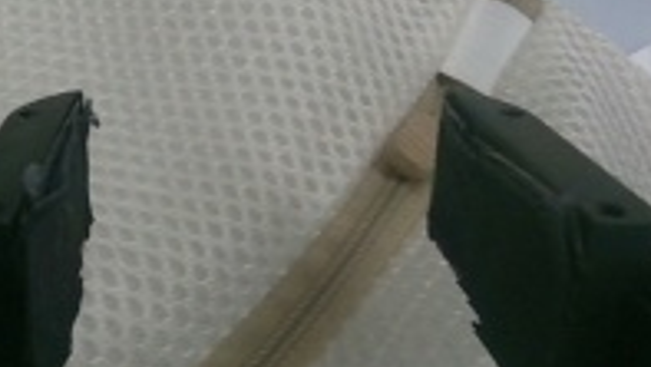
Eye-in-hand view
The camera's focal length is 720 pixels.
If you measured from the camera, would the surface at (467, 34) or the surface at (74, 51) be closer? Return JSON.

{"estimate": "surface at (74, 51)"}

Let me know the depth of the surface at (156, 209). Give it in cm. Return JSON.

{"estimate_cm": 12.8}

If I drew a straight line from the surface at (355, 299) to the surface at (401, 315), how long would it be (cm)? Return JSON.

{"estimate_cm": 0.9}

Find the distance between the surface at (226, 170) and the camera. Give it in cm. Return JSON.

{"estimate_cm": 13.4}

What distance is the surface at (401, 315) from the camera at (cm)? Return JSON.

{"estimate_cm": 13.8}

